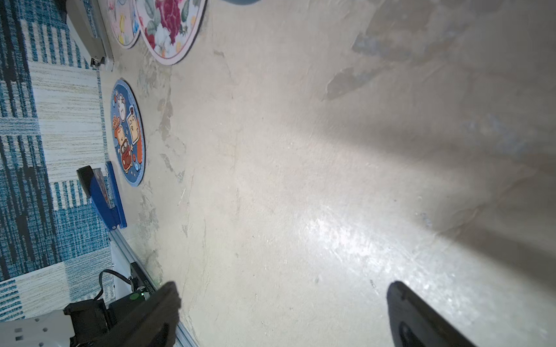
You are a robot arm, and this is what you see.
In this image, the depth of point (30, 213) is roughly 540 mm.
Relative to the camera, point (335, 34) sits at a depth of 134 mm.
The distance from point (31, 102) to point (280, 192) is 637 mm.
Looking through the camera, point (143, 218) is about 434 mm away.
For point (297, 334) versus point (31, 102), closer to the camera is point (297, 334).
